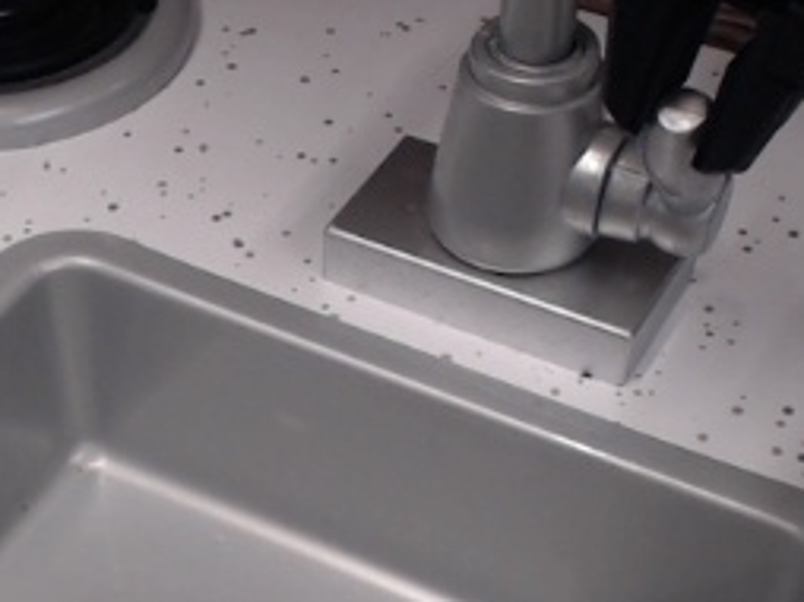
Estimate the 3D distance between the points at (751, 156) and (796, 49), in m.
0.032
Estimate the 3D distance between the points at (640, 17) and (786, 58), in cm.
3.4
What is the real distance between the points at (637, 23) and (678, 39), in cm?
1.5
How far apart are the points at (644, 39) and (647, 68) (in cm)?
0.7
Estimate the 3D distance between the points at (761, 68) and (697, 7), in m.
0.030
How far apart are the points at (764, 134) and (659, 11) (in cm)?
3.6
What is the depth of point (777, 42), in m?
0.403
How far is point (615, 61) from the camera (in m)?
0.433
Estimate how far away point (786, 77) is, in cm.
40.7
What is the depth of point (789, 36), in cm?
40.0
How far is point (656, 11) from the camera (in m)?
0.416
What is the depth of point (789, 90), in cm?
40.9
